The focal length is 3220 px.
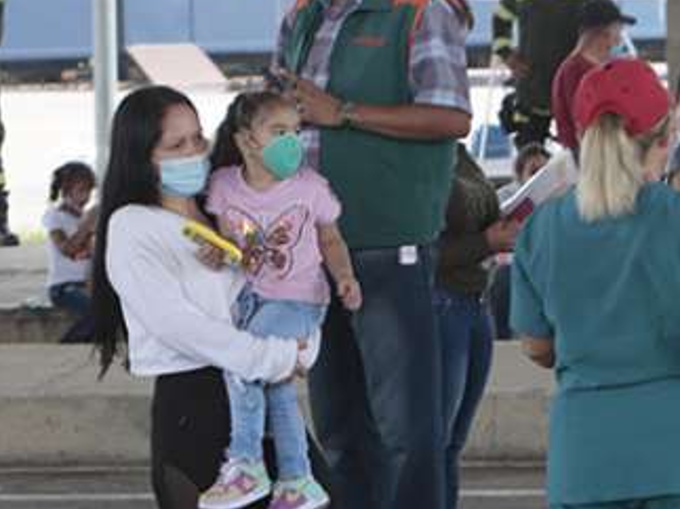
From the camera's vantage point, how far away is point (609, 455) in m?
6.43

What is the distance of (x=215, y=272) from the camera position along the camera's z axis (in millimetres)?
7454

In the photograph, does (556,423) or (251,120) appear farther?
(251,120)

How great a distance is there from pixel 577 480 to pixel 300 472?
3.71 ft

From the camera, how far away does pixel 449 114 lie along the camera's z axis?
27.1ft

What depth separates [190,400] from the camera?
24.3 feet

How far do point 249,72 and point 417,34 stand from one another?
36.7m

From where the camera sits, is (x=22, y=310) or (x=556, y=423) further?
(x=22, y=310)

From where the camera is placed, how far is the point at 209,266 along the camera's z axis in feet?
24.4

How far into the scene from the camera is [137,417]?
13.6 meters

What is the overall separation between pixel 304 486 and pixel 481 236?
2.36 meters

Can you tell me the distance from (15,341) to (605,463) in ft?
39.3

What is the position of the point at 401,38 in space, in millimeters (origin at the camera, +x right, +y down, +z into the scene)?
(157, -556, 8312)

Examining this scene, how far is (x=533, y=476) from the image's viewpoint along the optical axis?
1305 cm

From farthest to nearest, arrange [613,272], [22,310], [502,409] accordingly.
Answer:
[22,310] > [502,409] > [613,272]

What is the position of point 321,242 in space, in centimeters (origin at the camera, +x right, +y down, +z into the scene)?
(-5, -3, 791)

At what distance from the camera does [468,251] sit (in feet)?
31.4

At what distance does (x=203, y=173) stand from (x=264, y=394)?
1.76 ft

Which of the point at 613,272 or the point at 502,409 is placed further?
the point at 502,409

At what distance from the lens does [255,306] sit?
302 inches

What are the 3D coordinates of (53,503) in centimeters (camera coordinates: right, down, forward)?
(-111, 97, 1252)

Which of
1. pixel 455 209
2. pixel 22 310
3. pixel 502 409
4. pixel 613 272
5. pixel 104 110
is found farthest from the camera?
pixel 104 110

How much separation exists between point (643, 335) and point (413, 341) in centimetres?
196
